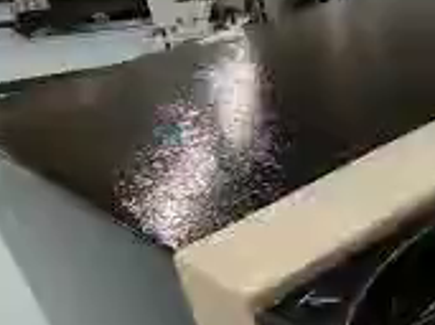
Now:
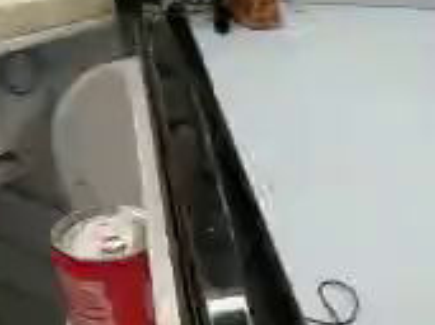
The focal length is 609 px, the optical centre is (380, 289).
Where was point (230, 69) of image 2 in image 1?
out of view
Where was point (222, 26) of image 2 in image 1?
out of view
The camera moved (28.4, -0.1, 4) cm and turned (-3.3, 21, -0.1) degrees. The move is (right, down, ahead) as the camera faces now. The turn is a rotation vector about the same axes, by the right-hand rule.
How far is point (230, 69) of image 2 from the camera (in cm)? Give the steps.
Match in image 1: out of view, so can't triangulate
Depth by eye ≈ 263.7 cm
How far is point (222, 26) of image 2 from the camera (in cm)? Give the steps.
Match in image 1: out of view, so can't triangulate
Depth by eye ≈ 303.0 cm
